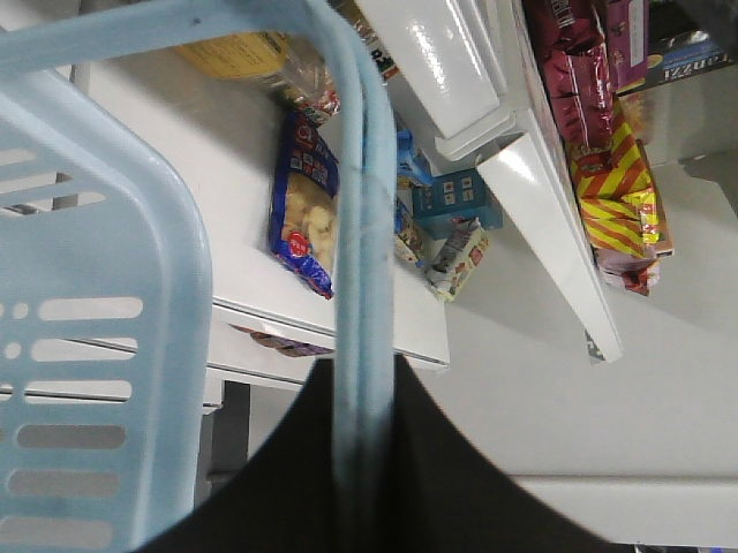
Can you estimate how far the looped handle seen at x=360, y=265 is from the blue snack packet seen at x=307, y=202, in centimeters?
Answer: 56.9 cm
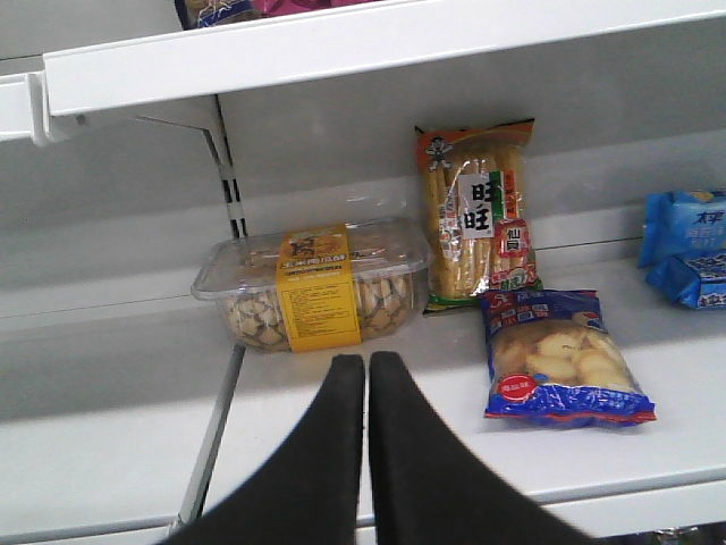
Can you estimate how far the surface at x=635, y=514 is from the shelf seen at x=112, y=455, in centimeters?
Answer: 40.8 cm
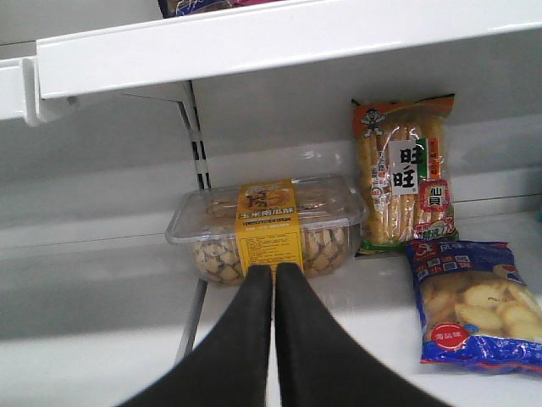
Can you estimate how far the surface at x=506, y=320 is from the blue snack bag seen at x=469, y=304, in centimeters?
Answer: 3.4 cm
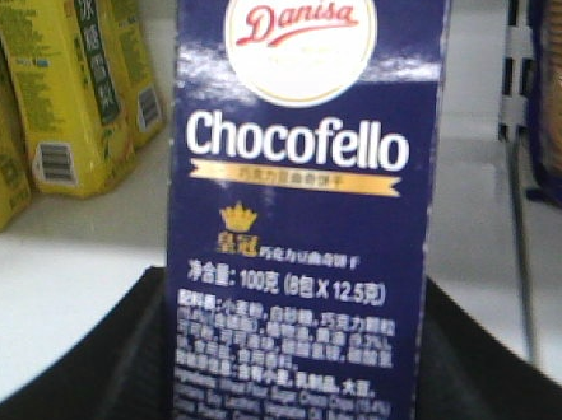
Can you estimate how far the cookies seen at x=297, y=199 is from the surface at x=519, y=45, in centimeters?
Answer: 36.6 cm
